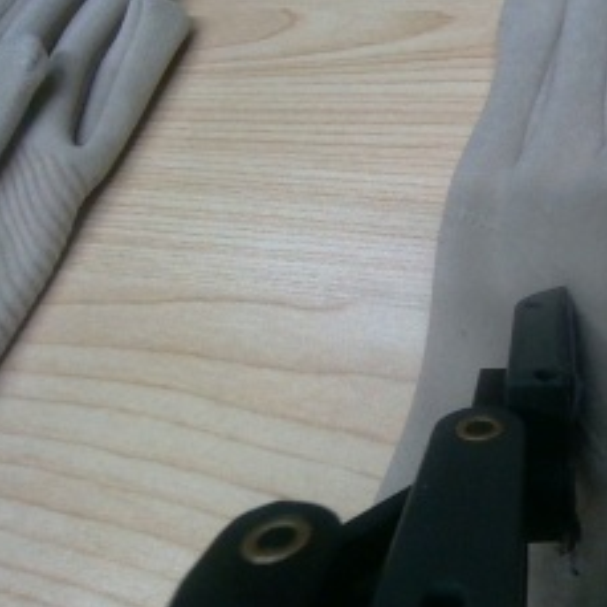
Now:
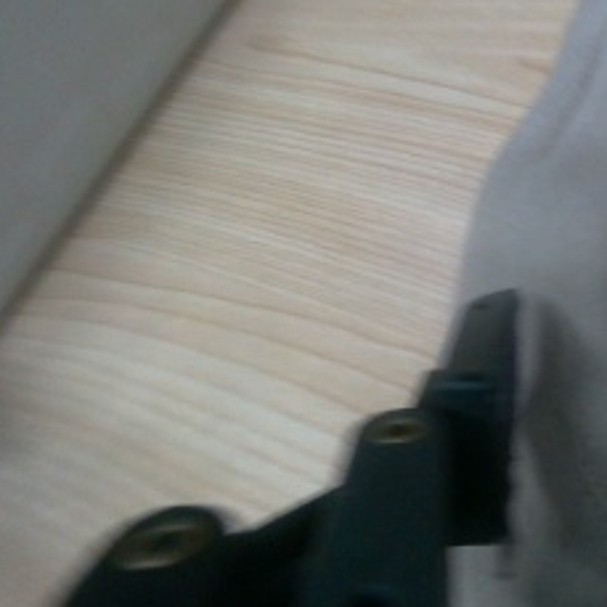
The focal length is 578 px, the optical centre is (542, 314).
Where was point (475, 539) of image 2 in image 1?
on the gripper
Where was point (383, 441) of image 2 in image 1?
on the gripper
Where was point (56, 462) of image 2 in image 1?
out of view
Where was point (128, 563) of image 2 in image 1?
on the gripper
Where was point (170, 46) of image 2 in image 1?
out of view
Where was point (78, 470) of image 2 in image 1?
out of view
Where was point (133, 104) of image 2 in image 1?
out of view
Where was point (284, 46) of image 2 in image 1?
out of view
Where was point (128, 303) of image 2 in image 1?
out of view
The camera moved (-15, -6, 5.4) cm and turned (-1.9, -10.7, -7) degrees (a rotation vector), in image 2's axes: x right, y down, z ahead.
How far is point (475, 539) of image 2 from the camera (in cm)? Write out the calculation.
In image 1: it moves with the camera, so can't triangulate
Depth by eye: about 8.0 cm
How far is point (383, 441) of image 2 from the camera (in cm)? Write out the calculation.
In image 1: it moves with the camera, so can't triangulate
Depth by eye: about 6.7 cm
